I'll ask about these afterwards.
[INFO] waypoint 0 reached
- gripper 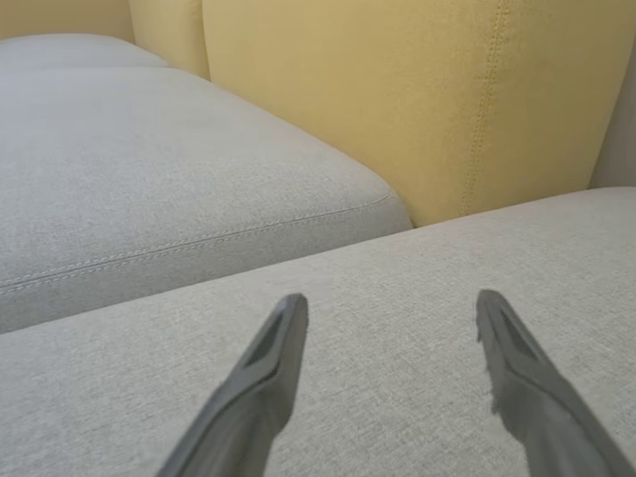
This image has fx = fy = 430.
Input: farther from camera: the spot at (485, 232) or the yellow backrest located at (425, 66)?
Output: That's the yellow backrest located at (425, 66).
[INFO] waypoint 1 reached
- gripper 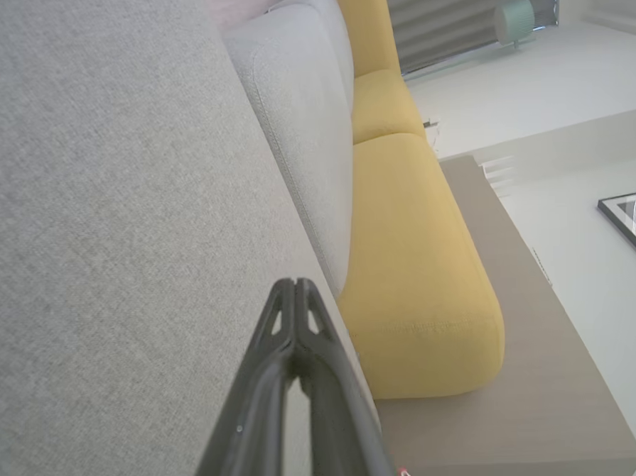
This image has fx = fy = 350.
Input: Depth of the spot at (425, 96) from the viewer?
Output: The depth is 2.801m.
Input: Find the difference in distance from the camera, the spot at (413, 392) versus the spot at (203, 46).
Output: It's 0.584m deeper.
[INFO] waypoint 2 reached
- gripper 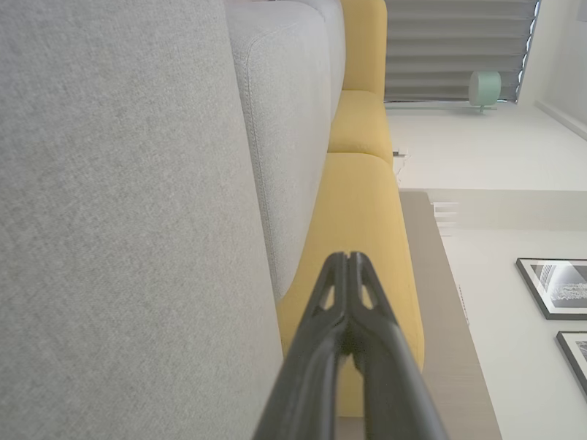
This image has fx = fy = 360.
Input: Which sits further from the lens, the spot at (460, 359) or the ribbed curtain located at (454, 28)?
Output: The ribbed curtain located at (454, 28), by depth.
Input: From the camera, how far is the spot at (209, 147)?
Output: Somewhere near 0.303m.
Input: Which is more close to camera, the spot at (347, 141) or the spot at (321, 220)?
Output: The spot at (321, 220) is closest.
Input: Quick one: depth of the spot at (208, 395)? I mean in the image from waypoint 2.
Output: The camera is 0.292m from the spot at (208, 395).
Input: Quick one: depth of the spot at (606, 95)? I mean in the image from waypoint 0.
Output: It's about 0.548m away.
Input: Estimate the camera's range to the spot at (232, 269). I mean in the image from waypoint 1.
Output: 0.251m or so.
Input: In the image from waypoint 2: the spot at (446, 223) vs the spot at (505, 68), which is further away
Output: The spot at (505, 68), by depth.
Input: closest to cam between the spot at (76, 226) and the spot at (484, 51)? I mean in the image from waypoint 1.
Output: That would be the spot at (76, 226).
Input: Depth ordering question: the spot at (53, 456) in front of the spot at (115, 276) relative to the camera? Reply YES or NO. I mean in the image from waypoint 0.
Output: YES
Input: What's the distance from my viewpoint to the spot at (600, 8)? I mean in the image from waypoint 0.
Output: Roughly 0.476m from the viewpoint.
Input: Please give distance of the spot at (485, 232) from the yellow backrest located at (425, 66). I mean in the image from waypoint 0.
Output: Just about 0.271m.
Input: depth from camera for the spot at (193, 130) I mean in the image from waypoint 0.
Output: About 0.657m from the camera.
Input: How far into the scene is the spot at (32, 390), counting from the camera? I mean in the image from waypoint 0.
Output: Roughly 0.214m.
